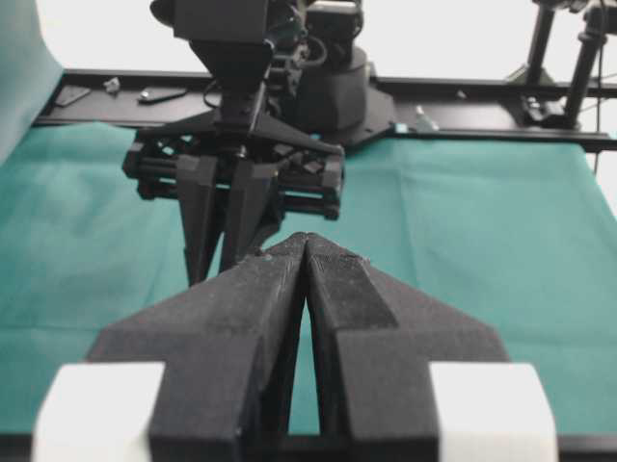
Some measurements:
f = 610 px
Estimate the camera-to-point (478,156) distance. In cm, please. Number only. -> 66.1
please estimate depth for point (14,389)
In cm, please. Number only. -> 41.8
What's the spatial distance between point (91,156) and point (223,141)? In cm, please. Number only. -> 35.1
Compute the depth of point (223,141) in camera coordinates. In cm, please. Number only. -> 33.7
